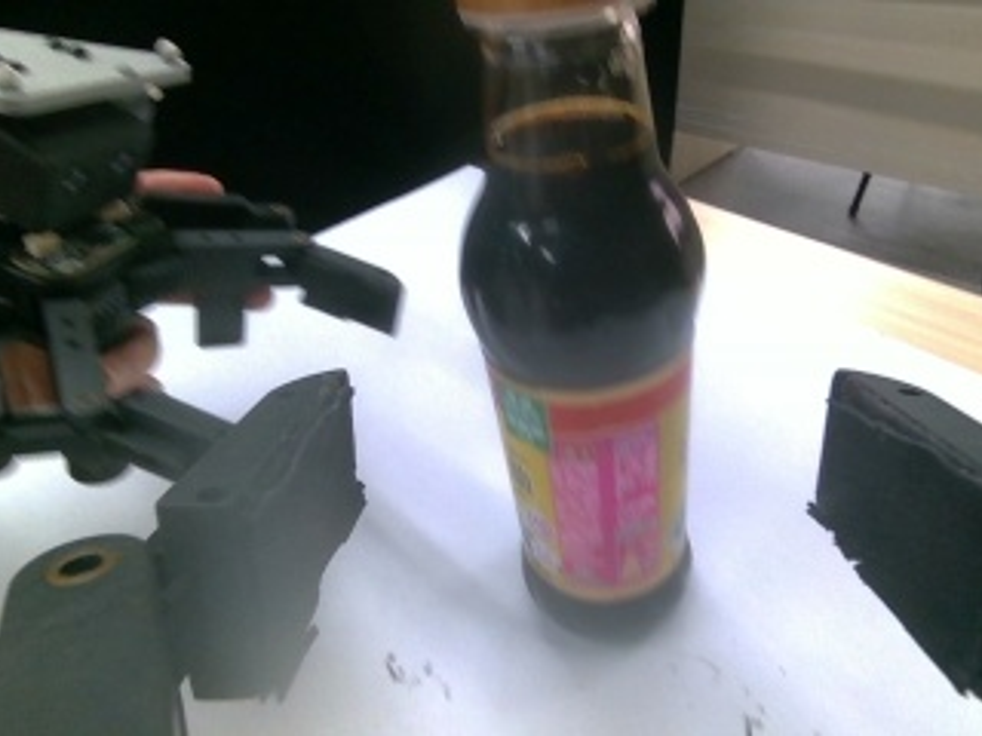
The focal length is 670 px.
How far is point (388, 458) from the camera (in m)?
0.345
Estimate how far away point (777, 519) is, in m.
0.286
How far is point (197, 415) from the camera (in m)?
0.168
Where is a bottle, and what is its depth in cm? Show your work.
Location: (584, 335)
Opposite edges: (465, 304), (698, 301)
Apparent size = √((698 − 465)² + (304 − 301)²) = 233 px
True size ≈ 5.9 cm
Distance from the camera = focal length × true size ÷ apparent size = 670 × 5.9 ÷ 233 = 17.0 cm
